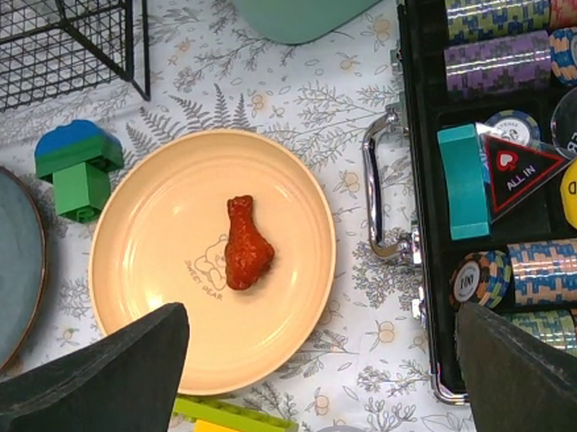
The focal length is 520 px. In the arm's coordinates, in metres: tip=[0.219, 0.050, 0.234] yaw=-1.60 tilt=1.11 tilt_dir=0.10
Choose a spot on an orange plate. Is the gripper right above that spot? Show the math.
Orange plate: pixel (162, 229)
Where the gripper would land: (405, 344)
Gap right in the image ≈ -0.191 m
Gap up in the image ≈ 0.093 m
Image right, in the arm's axes = (cos(yaw), sin(yaw)) = (cos(-1.60), sin(-1.60)) = (-0.029, -1.000)
Image up, in the arm's axes = (-sin(yaw), cos(yaw)) = (1.000, -0.029)
Move = gap right × image right + gap up × image up = -0.191 × (-0.029, -1.000) + 0.093 × (1.000, -0.029) = (0.099, 0.188) m
New position = tip + move = (0.219, 0.050) + (0.099, 0.188) = (0.318, 0.238) m
Distance to move = √(0.099² + 0.188²) = 0.212 m
Lined up (within 0.02 m)? 0.212 ≥ 0.02, so no
